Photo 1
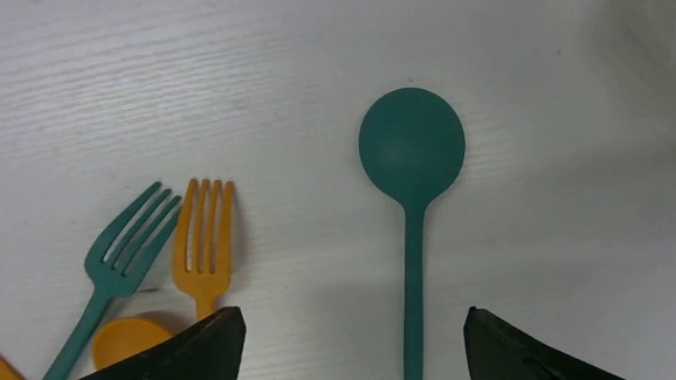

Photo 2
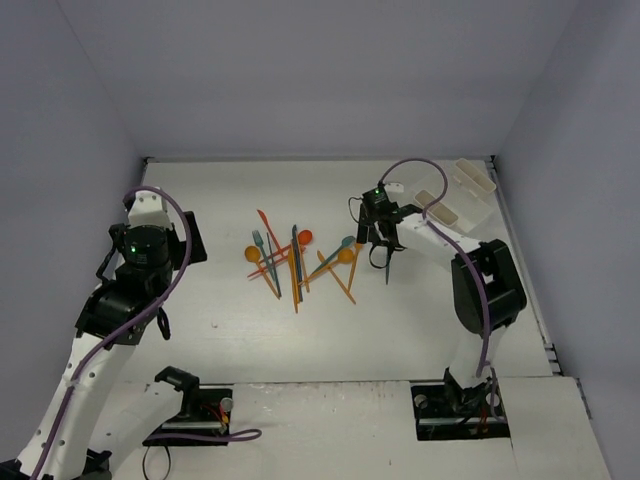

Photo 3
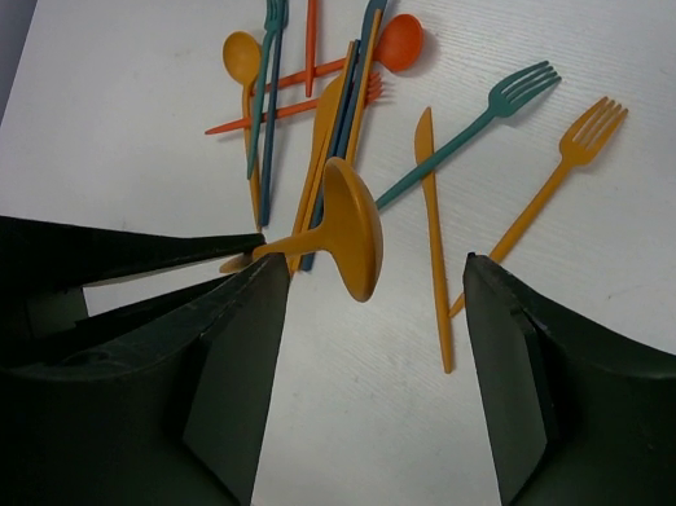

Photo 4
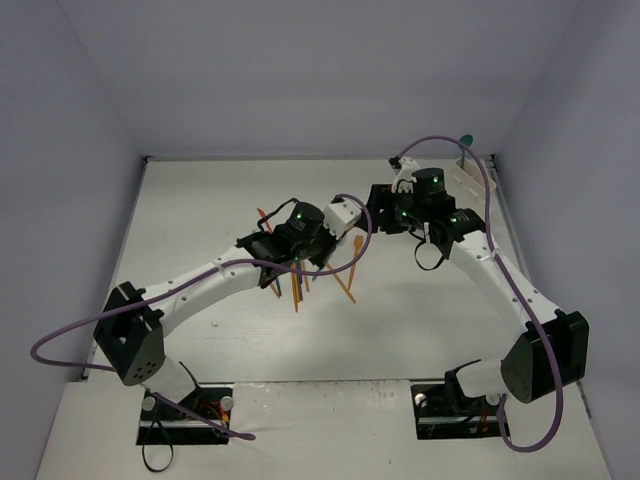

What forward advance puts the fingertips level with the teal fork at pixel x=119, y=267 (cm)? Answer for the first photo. 3.3
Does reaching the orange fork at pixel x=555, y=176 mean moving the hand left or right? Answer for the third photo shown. right
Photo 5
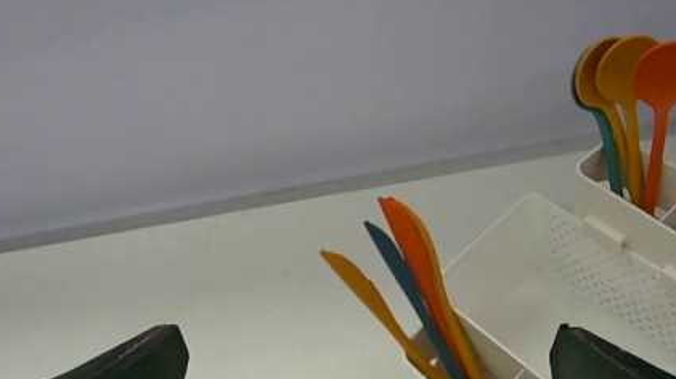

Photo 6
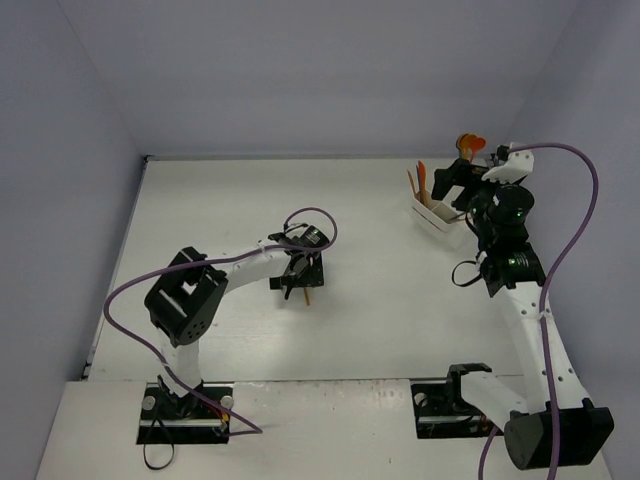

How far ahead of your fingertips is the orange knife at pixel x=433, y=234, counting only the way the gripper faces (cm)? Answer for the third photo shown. 13.5
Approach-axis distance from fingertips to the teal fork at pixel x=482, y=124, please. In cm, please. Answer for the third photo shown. 18.3
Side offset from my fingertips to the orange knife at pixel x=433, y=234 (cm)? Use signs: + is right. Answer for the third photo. 4.1
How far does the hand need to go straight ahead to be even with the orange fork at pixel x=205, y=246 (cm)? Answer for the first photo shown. 4.0
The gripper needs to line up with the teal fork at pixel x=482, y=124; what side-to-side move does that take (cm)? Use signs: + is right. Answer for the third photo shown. 7.3
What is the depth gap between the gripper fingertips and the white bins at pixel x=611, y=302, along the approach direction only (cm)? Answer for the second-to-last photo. 20.2
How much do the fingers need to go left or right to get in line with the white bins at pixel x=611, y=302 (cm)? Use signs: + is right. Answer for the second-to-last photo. 18.5
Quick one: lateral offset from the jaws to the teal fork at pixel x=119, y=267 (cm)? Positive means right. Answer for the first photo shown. -9.3
